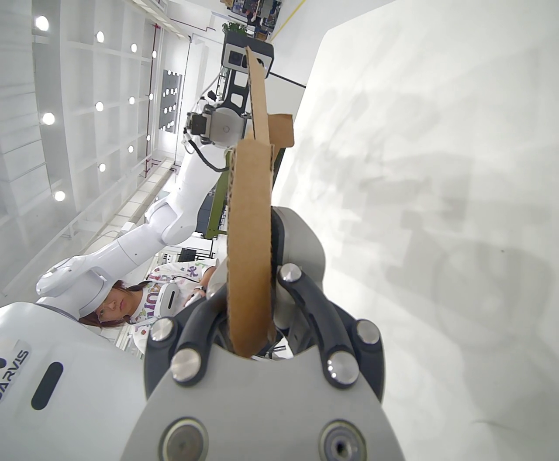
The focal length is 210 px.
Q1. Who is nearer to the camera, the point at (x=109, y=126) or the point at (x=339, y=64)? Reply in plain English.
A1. The point at (x=339, y=64) is closer to the camera.

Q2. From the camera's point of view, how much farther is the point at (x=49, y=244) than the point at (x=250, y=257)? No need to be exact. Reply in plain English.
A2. It's 376 cm farther away.

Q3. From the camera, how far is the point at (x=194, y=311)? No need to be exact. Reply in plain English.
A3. The point at (x=194, y=311) sits about 7 cm away.

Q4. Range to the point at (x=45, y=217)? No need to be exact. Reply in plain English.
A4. Its depth is about 384 cm.

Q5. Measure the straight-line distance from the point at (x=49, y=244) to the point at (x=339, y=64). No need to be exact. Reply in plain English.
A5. 581 cm

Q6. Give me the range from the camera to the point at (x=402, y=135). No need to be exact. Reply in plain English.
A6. That's 23 cm.

